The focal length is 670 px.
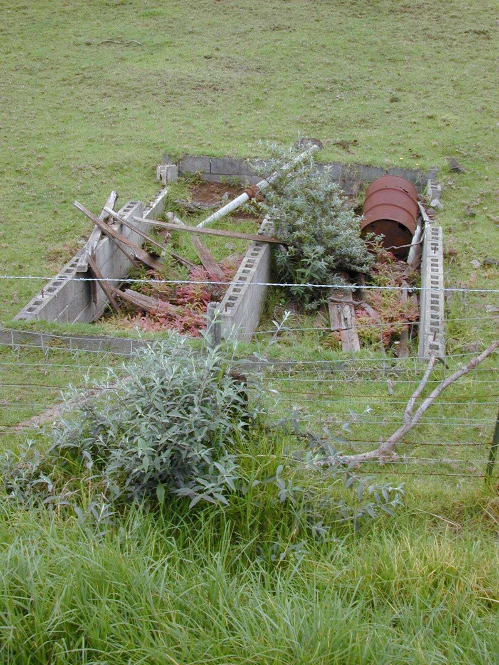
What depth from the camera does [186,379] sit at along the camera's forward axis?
3748mm

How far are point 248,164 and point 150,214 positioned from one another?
168 cm

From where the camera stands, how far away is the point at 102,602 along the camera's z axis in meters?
2.84

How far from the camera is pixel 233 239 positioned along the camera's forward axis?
9.80m

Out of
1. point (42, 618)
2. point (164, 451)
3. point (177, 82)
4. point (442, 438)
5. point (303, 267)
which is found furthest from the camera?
point (177, 82)

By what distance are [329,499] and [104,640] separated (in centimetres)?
144

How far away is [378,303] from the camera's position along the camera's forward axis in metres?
7.83

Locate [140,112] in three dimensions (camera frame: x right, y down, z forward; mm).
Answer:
(-2215, -4485, 13695)

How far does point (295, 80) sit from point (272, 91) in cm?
77

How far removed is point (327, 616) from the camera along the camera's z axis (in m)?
2.83

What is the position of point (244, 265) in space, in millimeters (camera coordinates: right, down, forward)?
(-61, -787, 7926)

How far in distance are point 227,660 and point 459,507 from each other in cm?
186

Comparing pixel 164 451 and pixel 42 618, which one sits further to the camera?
pixel 164 451

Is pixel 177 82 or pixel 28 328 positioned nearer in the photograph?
pixel 28 328

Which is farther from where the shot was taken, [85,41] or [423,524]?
[85,41]

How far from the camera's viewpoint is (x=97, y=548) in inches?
127

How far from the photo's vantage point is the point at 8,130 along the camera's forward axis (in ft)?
41.5

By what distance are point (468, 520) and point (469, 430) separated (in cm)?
132

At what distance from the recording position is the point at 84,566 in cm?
303

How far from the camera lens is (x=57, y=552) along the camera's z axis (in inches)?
122

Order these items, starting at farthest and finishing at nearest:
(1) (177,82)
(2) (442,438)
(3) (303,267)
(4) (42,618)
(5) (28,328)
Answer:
(1) (177,82) > (3) (303,267) > (5) (28,328) > (2) (442,438) > (4) (42,618)

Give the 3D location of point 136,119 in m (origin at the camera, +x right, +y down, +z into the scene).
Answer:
(-2.24, -4.24, 13.34)

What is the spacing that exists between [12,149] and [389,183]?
262 inches
